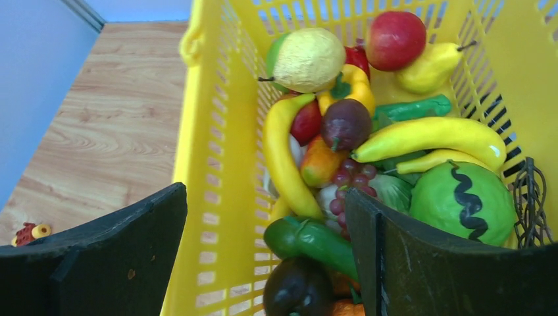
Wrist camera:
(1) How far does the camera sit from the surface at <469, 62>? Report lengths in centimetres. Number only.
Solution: 34.3
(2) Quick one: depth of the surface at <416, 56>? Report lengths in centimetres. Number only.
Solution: 34.5
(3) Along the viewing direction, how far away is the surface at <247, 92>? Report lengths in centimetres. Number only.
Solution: 34.8
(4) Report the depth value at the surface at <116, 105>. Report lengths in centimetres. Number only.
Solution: 62.5
